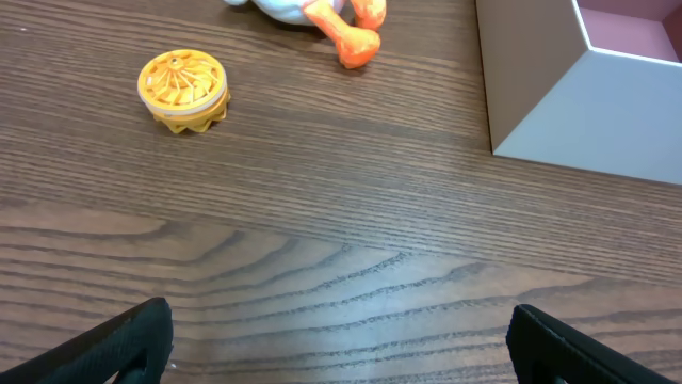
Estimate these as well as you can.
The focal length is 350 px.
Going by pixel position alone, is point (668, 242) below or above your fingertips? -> above
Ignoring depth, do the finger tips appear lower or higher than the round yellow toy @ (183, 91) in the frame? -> lower
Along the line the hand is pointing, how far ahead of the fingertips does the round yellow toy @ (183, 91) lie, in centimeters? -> 13.6 cm
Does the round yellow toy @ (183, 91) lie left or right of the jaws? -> left
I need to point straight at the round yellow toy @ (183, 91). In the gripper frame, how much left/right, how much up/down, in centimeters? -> left 9.3 cm; up 3.7 cm
